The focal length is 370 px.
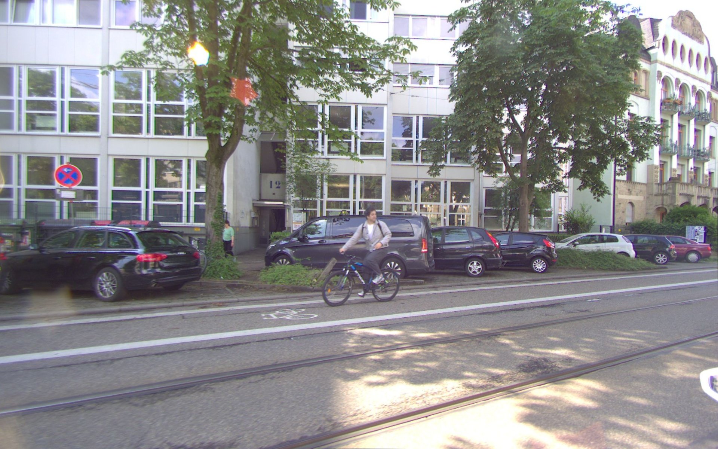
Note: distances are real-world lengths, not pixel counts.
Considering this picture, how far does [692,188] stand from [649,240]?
19.7m

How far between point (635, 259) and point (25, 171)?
26.7m

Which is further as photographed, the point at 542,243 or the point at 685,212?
the point at 685,212

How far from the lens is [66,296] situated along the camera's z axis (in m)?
7.47

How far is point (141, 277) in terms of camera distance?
22.6ft

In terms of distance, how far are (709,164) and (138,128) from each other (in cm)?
5050

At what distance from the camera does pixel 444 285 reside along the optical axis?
31.4 ft

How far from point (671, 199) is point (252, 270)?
34.6m

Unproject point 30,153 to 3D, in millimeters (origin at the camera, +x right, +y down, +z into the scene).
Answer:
(-14434, -3092, 16043)

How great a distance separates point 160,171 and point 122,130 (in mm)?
4097

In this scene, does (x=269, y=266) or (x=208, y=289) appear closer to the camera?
(x=208, y=289)

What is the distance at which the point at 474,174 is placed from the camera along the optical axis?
2224 centimetres

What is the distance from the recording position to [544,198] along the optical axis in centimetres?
2308

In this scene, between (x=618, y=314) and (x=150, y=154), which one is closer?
(x=618, y=314)

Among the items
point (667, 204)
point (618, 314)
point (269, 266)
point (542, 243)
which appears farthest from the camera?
point (667, 204)

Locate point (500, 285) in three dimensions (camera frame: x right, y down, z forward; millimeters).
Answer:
(3696, 1484, 9810)

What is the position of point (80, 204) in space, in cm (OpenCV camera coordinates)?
(-1326, -101, 1736)

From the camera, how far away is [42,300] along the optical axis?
22.7 ft

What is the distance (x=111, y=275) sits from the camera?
22.8 ft

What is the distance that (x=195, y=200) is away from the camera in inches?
643

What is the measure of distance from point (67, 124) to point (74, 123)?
26cm

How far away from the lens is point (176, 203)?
53.8ft

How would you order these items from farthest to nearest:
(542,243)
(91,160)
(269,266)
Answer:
(91,160)
(542,243)
(269,266)
